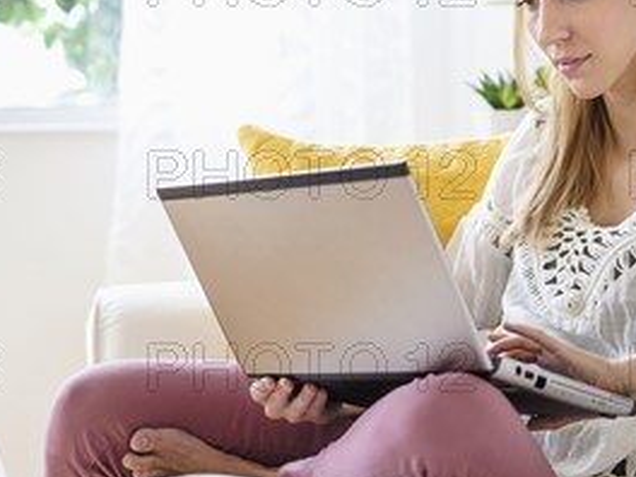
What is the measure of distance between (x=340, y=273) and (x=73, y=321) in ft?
7.43

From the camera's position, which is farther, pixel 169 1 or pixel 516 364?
pixel 169 1

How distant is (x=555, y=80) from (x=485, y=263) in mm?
247

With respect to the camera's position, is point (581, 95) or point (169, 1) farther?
point (169, 1)

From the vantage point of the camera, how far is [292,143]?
3009 mm

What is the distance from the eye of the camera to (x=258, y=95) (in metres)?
4.07

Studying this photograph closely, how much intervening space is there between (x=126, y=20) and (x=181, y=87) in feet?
0.63

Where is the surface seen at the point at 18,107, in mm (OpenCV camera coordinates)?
(-677, -297, 4365)

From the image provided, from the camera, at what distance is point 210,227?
2103 millimetres

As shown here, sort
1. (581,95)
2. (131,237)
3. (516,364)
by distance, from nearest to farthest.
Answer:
1. (516,364)
2. (581,95)
3. (131,237)

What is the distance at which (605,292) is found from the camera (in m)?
2.15

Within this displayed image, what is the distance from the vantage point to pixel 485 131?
3.70m

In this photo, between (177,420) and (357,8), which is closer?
(177,420)

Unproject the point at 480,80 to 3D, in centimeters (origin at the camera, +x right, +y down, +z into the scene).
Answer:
(34, -33, 398)

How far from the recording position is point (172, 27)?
406cm

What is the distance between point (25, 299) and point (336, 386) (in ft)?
6.93

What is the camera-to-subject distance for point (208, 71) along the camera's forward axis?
4057mm

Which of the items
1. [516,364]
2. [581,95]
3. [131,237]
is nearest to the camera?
[516,364]

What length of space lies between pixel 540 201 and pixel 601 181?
0.25ft

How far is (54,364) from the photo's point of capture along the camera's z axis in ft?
13.6

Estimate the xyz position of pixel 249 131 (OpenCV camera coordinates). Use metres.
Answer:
(-0.11, -0.17, 3.04)

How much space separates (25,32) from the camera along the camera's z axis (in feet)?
14.3

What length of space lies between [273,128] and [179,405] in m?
1.79
